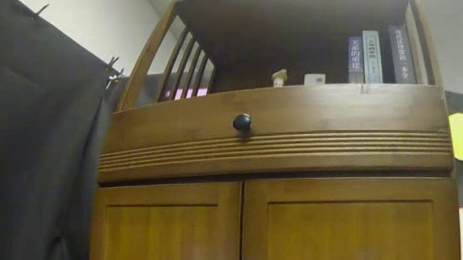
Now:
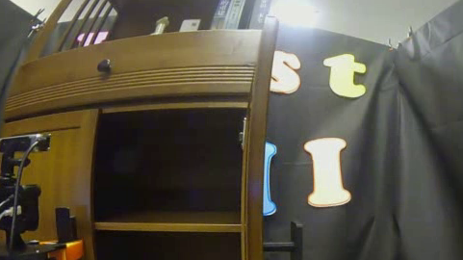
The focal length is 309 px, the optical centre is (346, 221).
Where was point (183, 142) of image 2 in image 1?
hidden
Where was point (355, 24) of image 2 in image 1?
[451, 79]
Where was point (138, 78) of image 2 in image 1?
[295, 139]
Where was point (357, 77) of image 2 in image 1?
out of view
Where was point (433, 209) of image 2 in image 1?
out of view
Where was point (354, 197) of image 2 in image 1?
out of view
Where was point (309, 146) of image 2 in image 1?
hidden
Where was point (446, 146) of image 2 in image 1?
out of view
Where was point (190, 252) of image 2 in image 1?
out of view
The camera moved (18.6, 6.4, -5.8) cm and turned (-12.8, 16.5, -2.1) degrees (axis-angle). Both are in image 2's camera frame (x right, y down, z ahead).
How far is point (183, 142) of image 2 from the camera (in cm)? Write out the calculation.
In image 1: hidden, so can't triangulate
Depth by eye ≈ 74.1 cm
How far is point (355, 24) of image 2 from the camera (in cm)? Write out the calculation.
In image 1: (451, 79)
Lens distortion: too large to triangulate
Depth by eye ≈ 143.3 cm
